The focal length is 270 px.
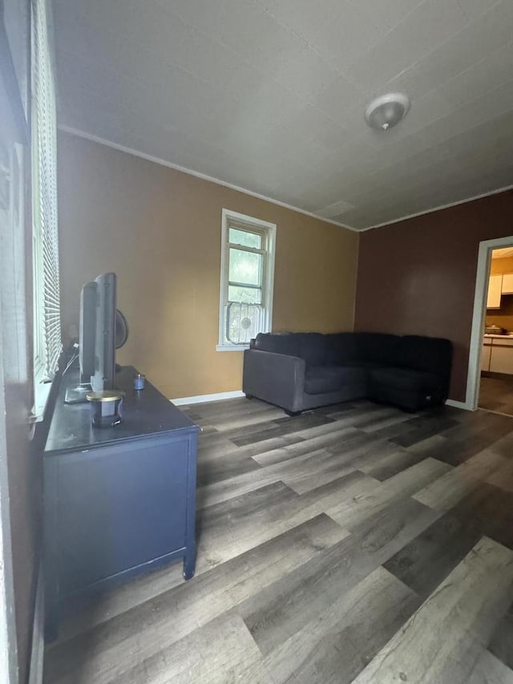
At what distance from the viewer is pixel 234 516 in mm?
1461

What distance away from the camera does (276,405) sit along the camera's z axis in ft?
10.8

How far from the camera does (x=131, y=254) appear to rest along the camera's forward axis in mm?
2803

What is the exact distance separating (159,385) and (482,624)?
2.93 meters

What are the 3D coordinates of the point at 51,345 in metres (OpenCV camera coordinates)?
(-1.19, 0.02, 1.58)

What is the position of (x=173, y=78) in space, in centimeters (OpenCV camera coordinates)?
(-58, -184, 189)

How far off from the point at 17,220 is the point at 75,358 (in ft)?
5.06

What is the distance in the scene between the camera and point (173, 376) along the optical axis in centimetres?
319

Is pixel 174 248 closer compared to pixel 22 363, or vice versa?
pixel 22 363

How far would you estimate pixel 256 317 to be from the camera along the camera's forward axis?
12.8ft

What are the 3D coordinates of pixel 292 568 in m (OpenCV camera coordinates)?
(0.16, 0.98, 1.17)

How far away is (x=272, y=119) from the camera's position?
2.26 m

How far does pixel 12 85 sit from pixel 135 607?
5.03 ft

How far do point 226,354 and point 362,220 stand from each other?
3.12 metres

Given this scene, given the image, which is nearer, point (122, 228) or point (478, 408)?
point (122, 228)

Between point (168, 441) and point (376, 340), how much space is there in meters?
4.04

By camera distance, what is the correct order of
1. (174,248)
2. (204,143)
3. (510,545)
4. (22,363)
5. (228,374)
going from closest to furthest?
(22,363) < (510,545) < (204,143) < (174,248) < (228,374)

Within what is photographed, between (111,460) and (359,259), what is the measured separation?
503 cm

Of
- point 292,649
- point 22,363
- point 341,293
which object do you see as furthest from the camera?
point 341,293

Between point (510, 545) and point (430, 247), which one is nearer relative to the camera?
point (510, 545)

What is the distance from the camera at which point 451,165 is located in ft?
9.25

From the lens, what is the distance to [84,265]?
2.57 metres

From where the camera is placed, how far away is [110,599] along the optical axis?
1021 mm
